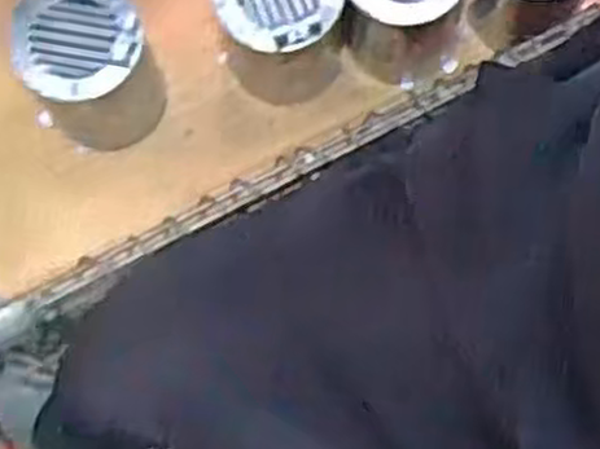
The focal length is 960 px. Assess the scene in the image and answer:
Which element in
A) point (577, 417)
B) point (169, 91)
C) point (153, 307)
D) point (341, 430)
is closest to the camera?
point (577, 417)

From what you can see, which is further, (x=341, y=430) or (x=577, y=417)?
(x=341, y=430)

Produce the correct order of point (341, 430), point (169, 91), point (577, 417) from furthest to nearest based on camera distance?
point (169, 91)
point (341, 430)
point (577, 417)

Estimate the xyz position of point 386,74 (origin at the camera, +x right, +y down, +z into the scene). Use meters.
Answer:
(0.068, -0.118, 0.750)

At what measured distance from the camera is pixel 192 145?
0.741 m

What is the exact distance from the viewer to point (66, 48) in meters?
0.645

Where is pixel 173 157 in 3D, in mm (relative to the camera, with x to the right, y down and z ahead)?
(-97, -52, 740)

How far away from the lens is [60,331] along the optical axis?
0.624 m

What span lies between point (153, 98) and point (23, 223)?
0.450 ft

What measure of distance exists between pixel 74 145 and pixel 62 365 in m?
0.196

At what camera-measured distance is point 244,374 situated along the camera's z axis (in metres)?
0.577

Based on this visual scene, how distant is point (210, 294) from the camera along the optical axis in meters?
0.598

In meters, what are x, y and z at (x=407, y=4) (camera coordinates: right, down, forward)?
(0.073, -0.150, 0.649)

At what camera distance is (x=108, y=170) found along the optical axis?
74.6 centimetres

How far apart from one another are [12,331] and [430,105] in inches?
12.19

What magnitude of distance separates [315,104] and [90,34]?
18.6 cm

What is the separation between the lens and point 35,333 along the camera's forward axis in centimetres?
62.1

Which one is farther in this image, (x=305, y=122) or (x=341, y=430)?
(x=305, y=122)

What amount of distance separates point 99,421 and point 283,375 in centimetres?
13.4

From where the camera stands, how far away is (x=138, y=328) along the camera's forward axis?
61.8cm

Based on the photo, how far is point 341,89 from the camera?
75.3 centimetres

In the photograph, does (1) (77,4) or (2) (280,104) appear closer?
(1) (77,4)

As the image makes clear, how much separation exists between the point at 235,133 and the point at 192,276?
0.559 feet
